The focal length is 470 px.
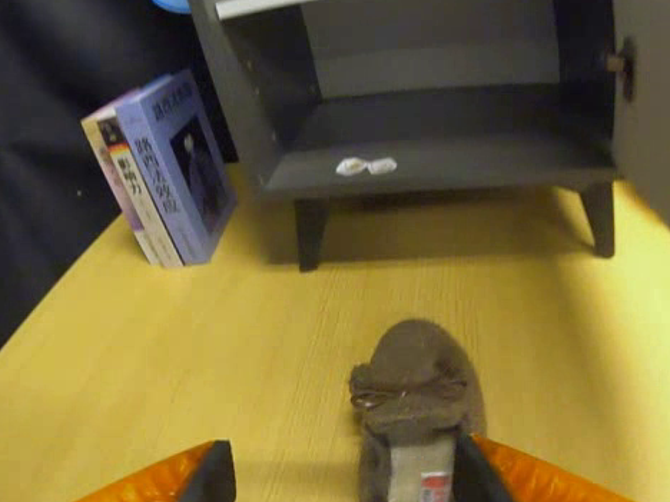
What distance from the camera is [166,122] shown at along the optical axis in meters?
0.51

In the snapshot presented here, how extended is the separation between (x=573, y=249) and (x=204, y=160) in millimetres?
480

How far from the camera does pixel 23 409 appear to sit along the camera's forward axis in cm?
40.6

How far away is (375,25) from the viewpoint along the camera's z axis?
58.9 cm

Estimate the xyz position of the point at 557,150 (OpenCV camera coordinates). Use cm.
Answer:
(21.1, -11.0, 40.2)

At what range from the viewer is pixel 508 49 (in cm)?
57.6

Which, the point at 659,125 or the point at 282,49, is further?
the point at 282,49

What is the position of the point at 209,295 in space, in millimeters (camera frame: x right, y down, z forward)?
(-143, 58, 522)

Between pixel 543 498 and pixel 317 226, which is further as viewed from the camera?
pixel 317 226

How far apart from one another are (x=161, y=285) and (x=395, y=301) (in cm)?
29.5

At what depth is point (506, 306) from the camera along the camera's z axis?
416mm

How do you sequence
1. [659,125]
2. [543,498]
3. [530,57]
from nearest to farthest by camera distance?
[543,498]
[659,125]
[530,57]

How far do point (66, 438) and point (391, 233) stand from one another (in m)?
0.44

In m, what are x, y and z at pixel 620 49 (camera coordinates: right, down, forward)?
(0.230, -0.190, 0.297)

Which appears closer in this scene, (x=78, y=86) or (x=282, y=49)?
(x=282, y=49)

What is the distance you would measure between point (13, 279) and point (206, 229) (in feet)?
1.76

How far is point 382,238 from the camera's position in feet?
1.81

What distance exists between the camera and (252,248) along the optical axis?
586 mm

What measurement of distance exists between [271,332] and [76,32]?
0.71 metres

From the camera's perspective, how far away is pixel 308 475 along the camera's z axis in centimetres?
30.9

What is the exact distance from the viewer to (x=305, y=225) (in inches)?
19.87

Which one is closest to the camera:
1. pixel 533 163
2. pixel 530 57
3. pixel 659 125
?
pixel 659 125

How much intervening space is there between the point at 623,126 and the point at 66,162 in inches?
35.75
